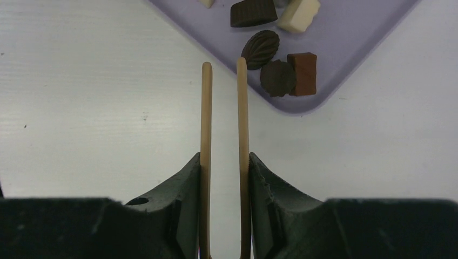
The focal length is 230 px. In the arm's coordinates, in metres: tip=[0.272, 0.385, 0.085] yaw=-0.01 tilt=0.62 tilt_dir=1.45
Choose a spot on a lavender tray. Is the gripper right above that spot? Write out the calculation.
Lavender tray: pixel (354, 22)
Going straight down, the gripper lands at: (220, 128)
Offset right in the image ≈ 0.111 m
Offset up in the image ≈ 0.091 m
Image right, in the arm's axes = (cos(yaw), sin(yaw)) = (cos(-0.01), sin(-0.01)) = (1.000, -0.010)
Image up, in the arm's axes = (-sin(yaw), cos(yaw)) = (0.010, 1.000)
Move = offset right · image right + offset up · image up = 0.111 · (1.000, -0.010) + 0.091 · (0.010, 1.000) = (0.112, 0.090) m
Goal = tip + move = (0.272, 0.385) + (0.112, 0.090) = (0.384, 0.475) m
Distance to move = √(0.112² + 0.090²) = 0.144 m
Lined up (within 0.02 m)? 0.144 ≥ 0.02, so no
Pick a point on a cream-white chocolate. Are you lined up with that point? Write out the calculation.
Cream-white chocolate: pixel (301, 11)
Going straight down, the gripper lands at: (220, 128)
Offset right in the image ≈ 0.057 m
Offset up in the image ≈ 0.095 m
Image right, in the arm's axes = (cos(yaw), sin(yaw)) = (cos(-0.01), sin(-0.01)) = (1.000, -0.010)
Image up, in the arm's axes = (-sin(yaw), cos(yaw)) = (0.010, 1.000)
Move = offset right · image right + offset up · image up = 0.057 · (1.000, -0.010) + 0.095 · (0.010, 1.000) = (0.058, 0.094) m
Goal = tip + move = (0.272, 0.385) + (0.058, 0.094) = (0.330, 0.479) m
Distance to move = √(0.058² + 0.094²) = 0.110 m
Lined up (within 0.02 m)? 0.110 ≥ 0.02, so no
